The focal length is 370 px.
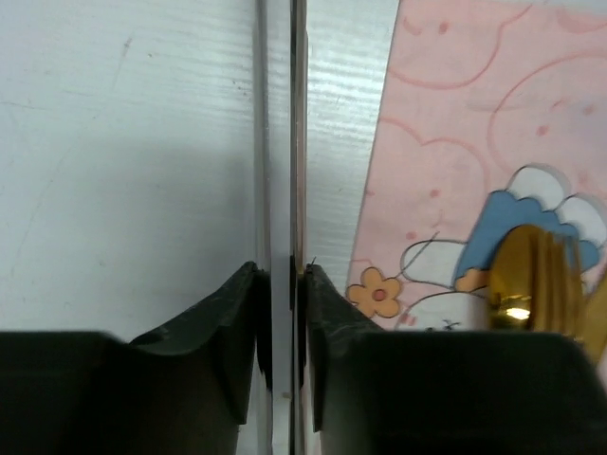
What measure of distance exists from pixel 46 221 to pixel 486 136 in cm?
18.8

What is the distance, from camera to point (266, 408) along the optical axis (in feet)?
0.59

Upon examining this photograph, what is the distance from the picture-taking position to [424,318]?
0.17m

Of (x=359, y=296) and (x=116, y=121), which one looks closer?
(x=116, y=121)

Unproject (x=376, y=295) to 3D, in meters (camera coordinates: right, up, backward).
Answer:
(0.036, -0.029, -0.168)

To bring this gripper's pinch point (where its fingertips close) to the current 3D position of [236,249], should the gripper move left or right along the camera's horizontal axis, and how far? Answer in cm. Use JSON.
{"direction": "left", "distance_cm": 2.0}

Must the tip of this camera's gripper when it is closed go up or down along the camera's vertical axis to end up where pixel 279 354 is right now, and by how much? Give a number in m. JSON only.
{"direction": "down", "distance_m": 0.040}

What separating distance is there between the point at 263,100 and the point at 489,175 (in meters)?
0.10

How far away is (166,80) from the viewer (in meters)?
0.14

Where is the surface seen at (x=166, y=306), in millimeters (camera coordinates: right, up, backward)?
(-58, -34, -166)

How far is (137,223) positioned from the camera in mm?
157

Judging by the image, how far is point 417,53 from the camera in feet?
0.48

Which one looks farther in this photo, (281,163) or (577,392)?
(281,163)

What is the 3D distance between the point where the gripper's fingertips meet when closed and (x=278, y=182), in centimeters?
3.7

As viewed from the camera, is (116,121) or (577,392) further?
(116,121)

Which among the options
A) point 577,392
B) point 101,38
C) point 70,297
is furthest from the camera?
point 70,297

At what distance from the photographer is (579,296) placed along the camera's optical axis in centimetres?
15.9

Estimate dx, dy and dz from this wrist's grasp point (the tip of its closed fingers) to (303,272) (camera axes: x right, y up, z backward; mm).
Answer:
(9, -1, -14)

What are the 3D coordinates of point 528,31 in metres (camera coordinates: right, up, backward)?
(0.092, 0.079, -0.145)

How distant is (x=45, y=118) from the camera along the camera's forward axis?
0.481ft

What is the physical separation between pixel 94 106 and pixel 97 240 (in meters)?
0.06

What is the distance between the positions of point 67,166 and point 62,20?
0.06m

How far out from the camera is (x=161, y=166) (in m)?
0.15

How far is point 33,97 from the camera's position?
145mm

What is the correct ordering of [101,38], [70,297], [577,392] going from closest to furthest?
[577,392]
[101,38]
[70,297]

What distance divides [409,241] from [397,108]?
5.6 cm
